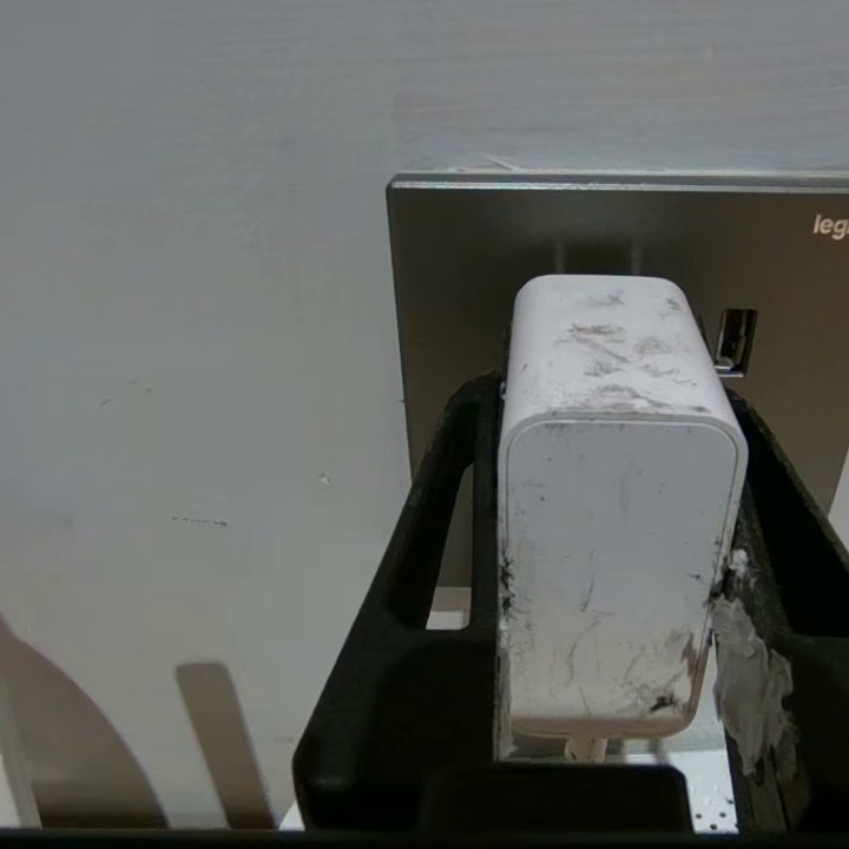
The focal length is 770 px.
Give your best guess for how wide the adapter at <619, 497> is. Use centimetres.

~3.0 centimetres.

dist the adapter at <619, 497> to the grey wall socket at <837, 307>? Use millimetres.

~72 millimetres.

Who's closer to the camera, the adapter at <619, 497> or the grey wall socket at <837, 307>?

The adapter.

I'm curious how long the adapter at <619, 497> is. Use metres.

~0.071 metres.

